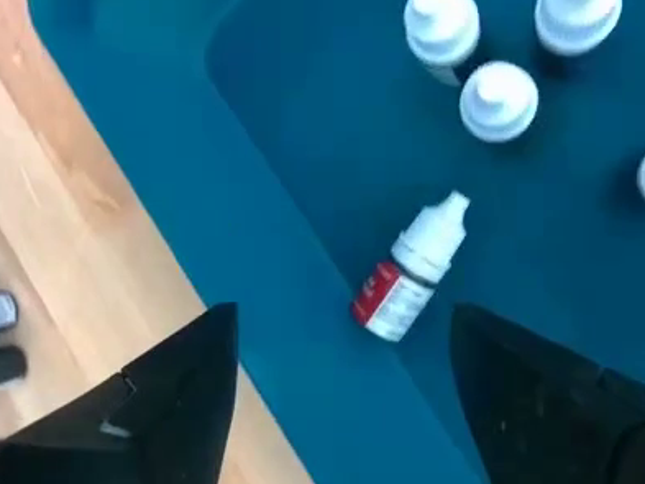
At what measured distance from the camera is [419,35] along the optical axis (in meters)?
0.13

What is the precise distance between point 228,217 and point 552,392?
0.345ft

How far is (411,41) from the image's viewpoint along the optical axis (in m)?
0.14

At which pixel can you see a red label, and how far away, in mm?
(376,292), 157 mm

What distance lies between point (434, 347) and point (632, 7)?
4.36 inches

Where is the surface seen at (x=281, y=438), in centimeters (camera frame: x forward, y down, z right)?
(19.3, 7.1, -1.5)

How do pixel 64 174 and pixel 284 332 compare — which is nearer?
pixel 284 332

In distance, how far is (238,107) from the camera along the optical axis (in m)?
0.19

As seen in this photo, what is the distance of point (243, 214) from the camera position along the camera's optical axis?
0.16 metres

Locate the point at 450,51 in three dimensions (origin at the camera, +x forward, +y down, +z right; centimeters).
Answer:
(13.3, -4.7, 3.1)

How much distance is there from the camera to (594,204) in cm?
15.2

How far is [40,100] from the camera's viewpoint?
224 mm

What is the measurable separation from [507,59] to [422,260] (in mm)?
64

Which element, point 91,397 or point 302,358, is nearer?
point 91,397

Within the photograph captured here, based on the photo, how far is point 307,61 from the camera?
179mm

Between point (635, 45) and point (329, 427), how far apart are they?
0.427 feet

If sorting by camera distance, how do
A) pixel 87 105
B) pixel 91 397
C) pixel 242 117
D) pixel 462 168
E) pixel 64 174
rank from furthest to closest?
pixel 64 174, pixel 242 117, pixel 462 168, pixel 87 105, pixel 91 397

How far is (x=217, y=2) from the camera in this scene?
0.18m
